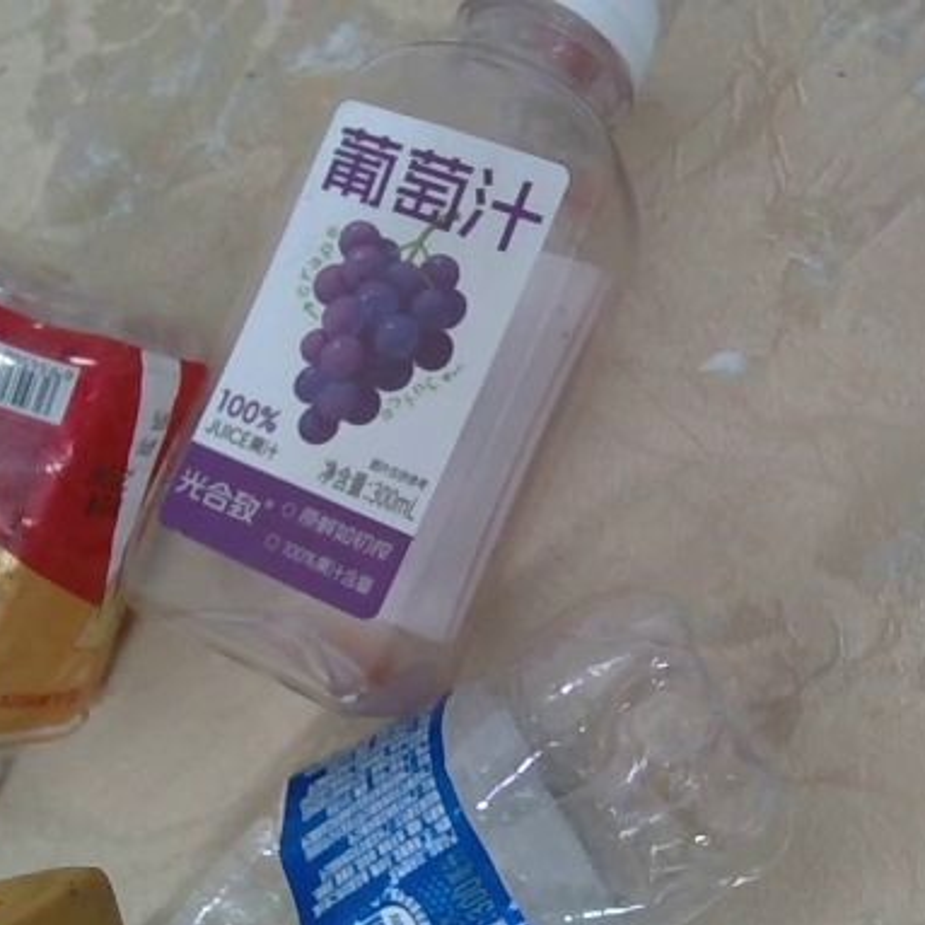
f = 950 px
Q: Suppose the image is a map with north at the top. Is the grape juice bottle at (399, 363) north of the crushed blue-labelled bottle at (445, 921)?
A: yes
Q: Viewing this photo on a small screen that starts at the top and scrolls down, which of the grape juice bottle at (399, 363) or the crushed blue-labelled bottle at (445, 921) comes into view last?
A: the crushed blue-labelled bottle
